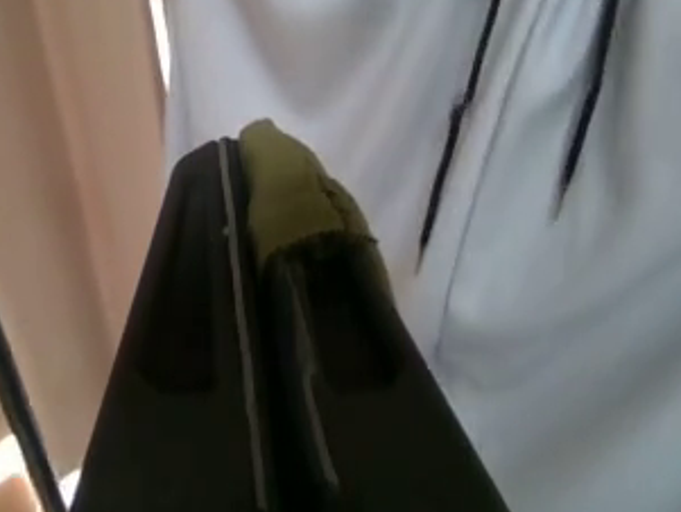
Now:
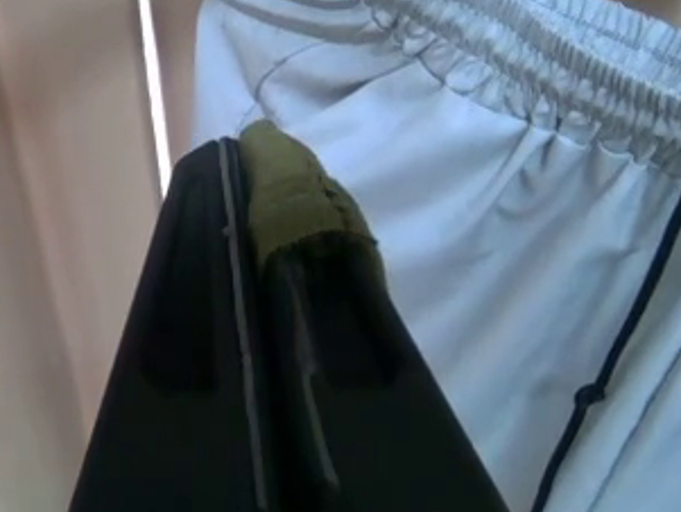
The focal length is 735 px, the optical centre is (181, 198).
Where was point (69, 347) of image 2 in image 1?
[72, 165]
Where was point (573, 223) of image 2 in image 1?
out of view
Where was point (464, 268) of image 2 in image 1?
[374, 18]
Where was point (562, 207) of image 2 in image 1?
out of view
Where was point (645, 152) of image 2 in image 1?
out of view
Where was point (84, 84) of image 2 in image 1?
out of view
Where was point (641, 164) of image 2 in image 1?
out of view
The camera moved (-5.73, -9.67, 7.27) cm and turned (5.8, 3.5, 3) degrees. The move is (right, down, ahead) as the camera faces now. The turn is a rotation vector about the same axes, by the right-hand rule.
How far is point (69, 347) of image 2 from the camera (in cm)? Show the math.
Match in image 1: (72, 165)
Lens distortion: small
Without the rotation = (72, 165) rotated by (-5.8, -3.5, -3) degrees = (26, 247)
Shift in y = 247 − 347 = -100 px
Pixels from centre = 247 − 198 = 49 px
Depth = (focal length × move down − pixels from centre × move ahead) ÷ shift = (735 × (-9.67) − 49 × 7.27) ÷ (-100) = (-7107.45 − 356.23) ÷ (-100) = -7463.68 ÷ (-100) = 74.6 cm
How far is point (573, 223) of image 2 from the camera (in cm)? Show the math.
Match in image 1: out of view, so can't triangulate
Estimated depth ≈ 29.7 cm
